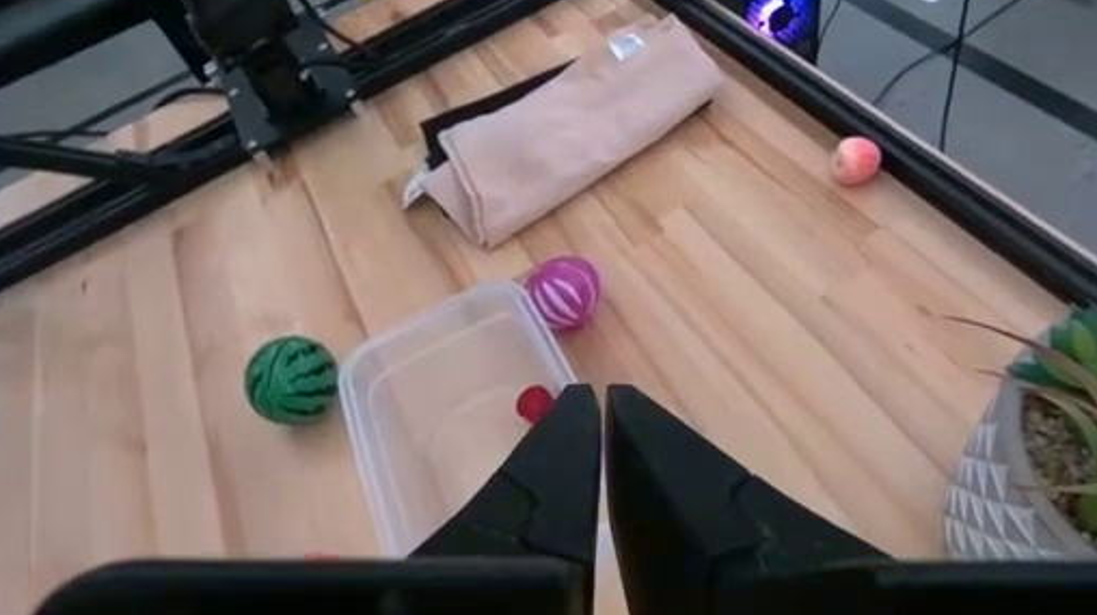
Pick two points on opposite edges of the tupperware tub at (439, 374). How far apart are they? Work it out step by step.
Real size ~ 12.3 cm
Opposite edges: (359, 465), (554, 341)
Apparent size = sqrt((554 - 359)**2 + (465 - 341)**2) = 231 px
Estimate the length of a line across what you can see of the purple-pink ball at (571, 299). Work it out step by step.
Real size ~ 4.8 cm
Opposite edges: (551, 259), (583, 322)
Apparent size = sqrt((583 - 551)**2 + (322 - 259)**2) = 71 px
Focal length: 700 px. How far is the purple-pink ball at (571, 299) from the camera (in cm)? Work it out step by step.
Distance from the camera = focal length * real size / apparent size = 700 * 4.8 / 71 = 47.3 cm
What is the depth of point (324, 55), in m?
0.712
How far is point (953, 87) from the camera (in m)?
1.728
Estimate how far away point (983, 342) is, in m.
0.416
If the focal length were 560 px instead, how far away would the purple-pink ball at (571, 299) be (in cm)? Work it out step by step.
Distance from the camera = focal length * real size / apparent size = 560 * 4.8 / 71 = 37.9 cm
